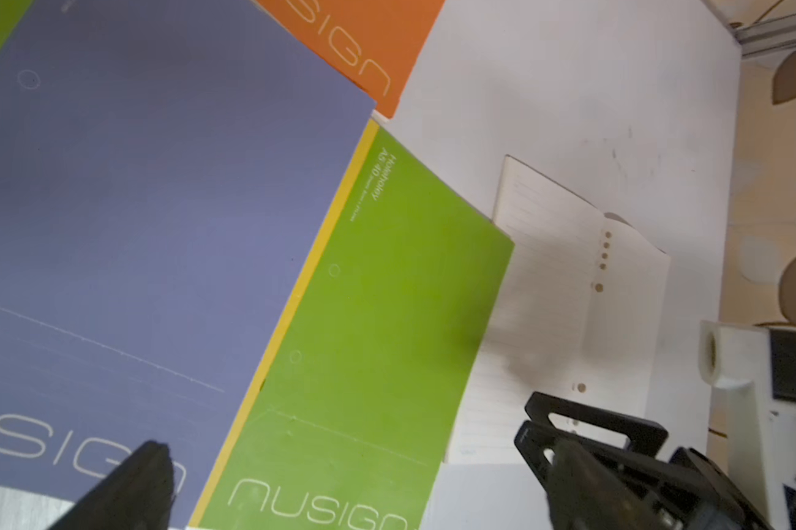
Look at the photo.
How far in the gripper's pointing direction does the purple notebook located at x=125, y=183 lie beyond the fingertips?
10.0 cm

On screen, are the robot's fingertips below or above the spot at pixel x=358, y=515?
above

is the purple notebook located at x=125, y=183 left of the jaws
yes

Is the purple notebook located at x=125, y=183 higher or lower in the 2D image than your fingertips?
higher

